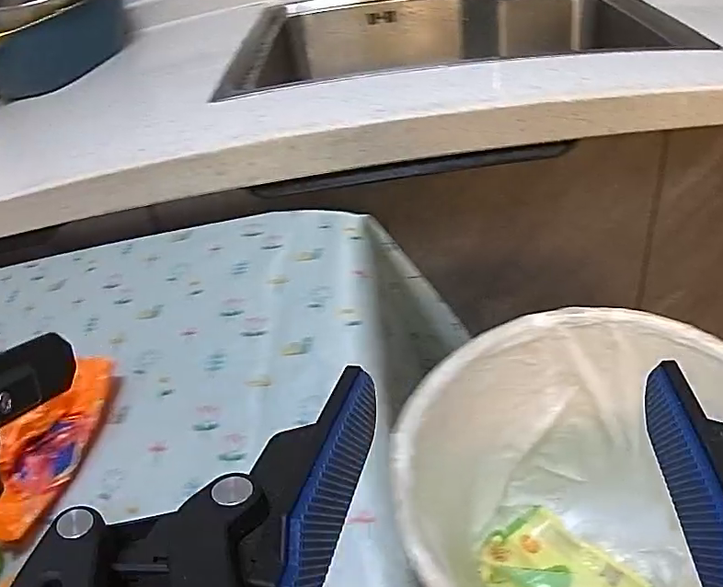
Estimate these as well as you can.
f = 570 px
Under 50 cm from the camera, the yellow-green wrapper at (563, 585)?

Yes

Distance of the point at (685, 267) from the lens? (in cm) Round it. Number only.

59

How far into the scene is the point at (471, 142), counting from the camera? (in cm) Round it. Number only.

46

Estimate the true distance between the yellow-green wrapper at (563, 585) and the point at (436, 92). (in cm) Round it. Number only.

42

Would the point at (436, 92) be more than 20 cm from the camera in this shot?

Yes

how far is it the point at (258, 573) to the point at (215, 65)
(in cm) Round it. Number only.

67

